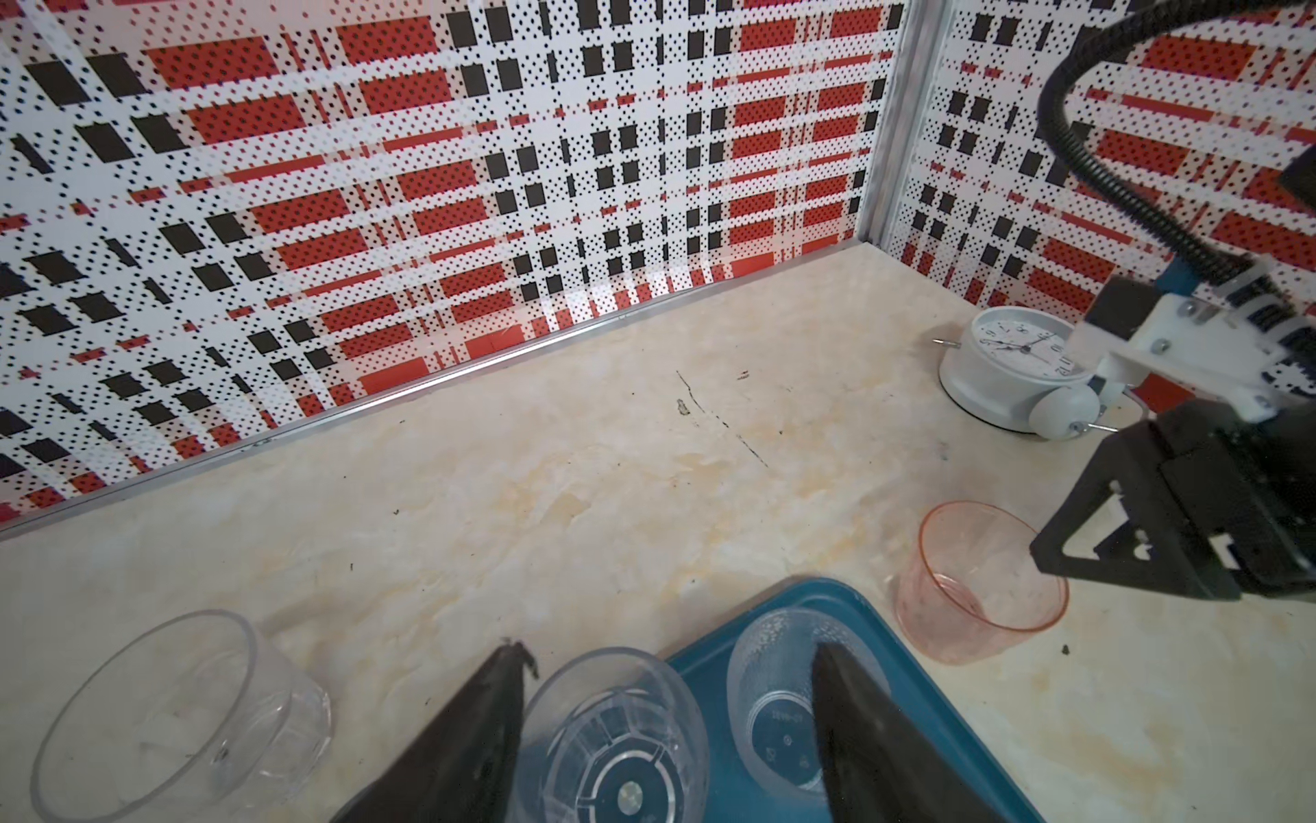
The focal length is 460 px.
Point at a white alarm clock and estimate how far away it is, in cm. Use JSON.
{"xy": [1012, 378], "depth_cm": 39.6}
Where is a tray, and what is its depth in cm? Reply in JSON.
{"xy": [728, 790], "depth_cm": 25.3}
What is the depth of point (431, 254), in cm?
47.4
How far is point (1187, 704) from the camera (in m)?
0.271
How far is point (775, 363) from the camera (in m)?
0.493
